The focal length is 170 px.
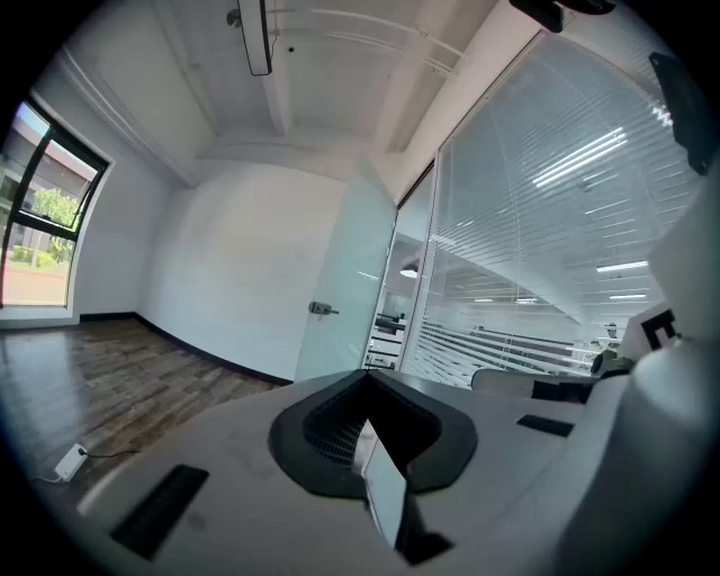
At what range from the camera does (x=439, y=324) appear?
2.192 feet

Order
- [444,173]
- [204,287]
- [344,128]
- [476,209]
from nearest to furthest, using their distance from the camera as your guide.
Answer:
[476,209] → [444,173] → [204,287] → [344,128]

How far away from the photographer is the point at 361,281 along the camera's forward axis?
1482 mm

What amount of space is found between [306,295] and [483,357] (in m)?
1.650

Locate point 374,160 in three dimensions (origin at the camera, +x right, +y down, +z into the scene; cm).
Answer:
(18.2, -185.9, 215.0)

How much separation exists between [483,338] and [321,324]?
91.5 cm

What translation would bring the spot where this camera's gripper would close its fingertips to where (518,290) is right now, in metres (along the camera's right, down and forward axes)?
(0.420, -0.043, 0.259)

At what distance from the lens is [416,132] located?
1.758m

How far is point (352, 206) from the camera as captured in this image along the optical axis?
119.4cm

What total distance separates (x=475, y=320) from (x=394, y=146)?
279.0 centimetres

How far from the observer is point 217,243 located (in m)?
1.606

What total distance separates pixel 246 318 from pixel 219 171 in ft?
6.621

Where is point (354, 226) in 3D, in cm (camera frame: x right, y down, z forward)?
(-5.2, -46.5, 126.5)

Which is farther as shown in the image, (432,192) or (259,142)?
(259,142)

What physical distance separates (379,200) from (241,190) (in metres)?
1.704

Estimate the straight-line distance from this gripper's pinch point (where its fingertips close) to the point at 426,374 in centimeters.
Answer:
65.3

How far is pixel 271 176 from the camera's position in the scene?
1752 millimetres

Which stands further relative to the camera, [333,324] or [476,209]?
[333,324]

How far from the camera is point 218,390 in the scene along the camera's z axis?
112.9cm

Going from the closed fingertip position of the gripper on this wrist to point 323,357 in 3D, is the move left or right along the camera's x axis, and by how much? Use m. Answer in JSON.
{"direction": "left", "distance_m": 0.283}

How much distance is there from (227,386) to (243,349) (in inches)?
17.57

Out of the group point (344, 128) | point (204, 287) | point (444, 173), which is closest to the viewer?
point (444, 173)

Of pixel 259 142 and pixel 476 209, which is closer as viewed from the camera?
pixel 476 209

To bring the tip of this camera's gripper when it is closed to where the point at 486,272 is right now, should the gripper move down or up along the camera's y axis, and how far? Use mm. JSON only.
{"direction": "up", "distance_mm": 101}

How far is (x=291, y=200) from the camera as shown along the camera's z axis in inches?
70.27

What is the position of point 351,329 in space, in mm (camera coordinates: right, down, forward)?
(-87, 366, 1440)

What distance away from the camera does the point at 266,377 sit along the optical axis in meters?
1.635
